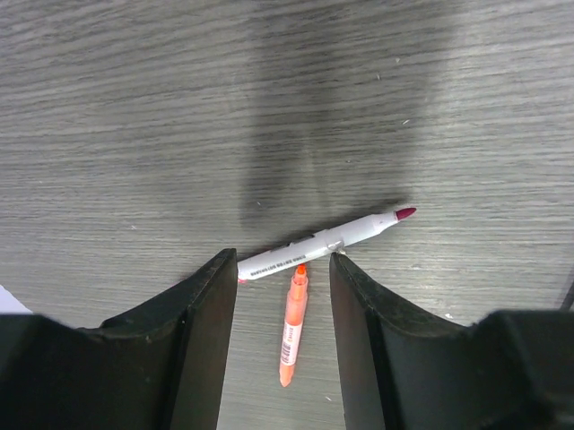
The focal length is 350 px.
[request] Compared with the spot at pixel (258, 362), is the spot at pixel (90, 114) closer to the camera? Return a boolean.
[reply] true
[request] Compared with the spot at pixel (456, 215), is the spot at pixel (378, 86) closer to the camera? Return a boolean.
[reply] true
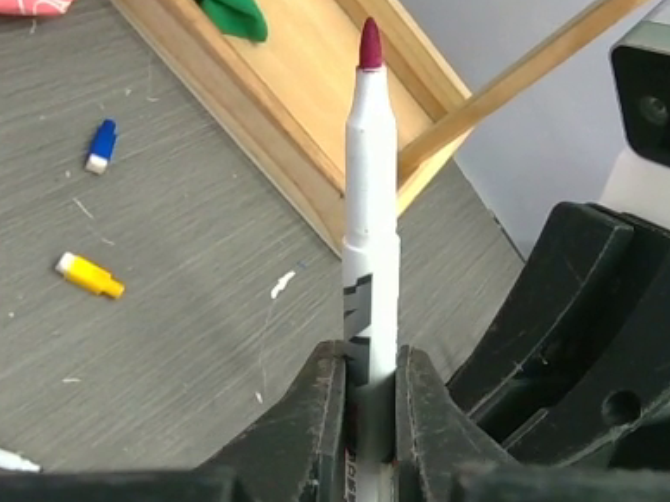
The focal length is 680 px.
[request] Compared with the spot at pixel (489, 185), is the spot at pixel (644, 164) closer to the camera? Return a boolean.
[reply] true
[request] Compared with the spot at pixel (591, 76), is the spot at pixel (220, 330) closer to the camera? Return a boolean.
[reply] true
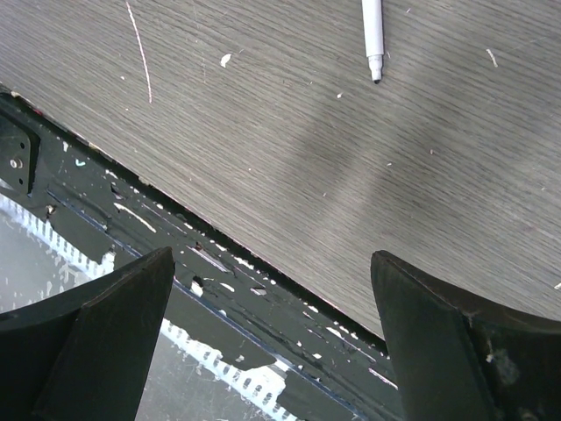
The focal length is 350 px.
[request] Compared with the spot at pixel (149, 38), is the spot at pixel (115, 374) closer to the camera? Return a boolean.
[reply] true
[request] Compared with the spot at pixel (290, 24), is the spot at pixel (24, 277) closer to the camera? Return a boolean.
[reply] false
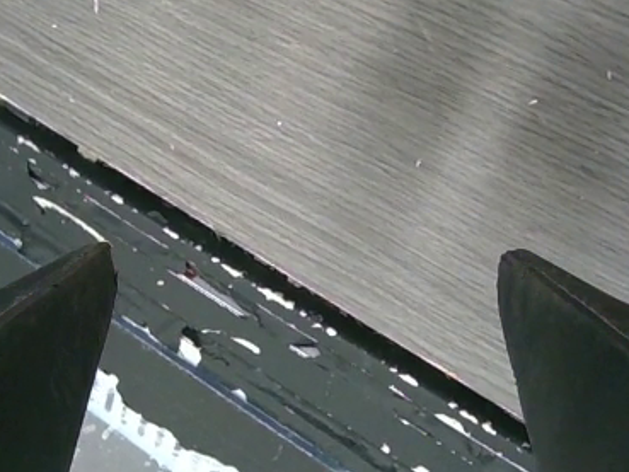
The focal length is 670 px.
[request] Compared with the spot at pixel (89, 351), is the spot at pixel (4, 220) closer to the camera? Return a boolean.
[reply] false
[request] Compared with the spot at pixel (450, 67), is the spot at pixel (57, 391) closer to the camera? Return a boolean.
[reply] true
